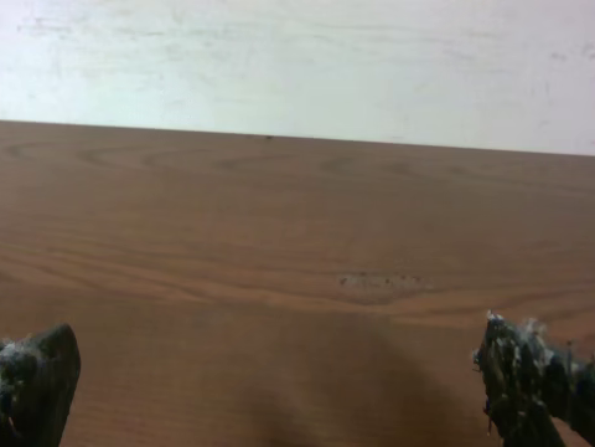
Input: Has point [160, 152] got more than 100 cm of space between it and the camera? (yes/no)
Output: No
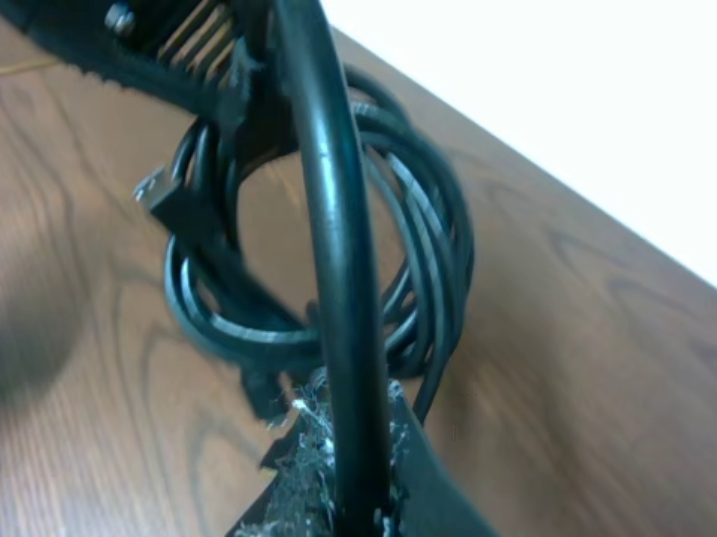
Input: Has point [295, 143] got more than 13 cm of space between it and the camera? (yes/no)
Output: Yes
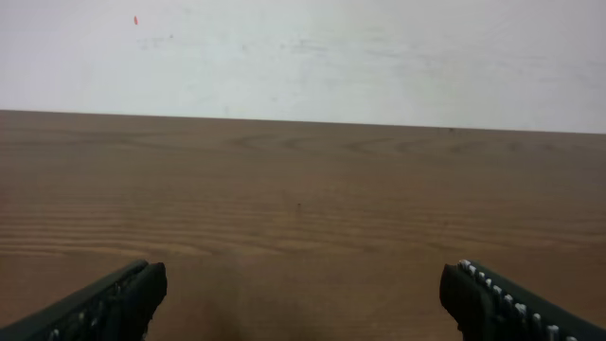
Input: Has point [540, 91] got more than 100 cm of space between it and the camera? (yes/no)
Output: No
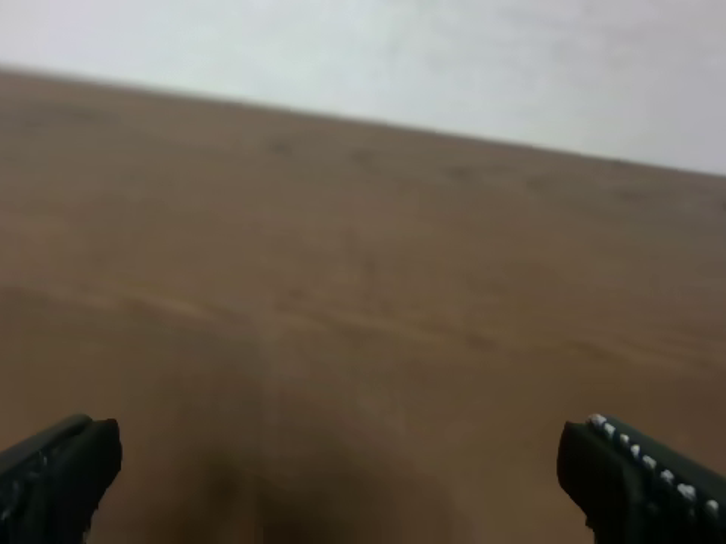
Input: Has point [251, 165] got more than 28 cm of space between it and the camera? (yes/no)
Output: Yes
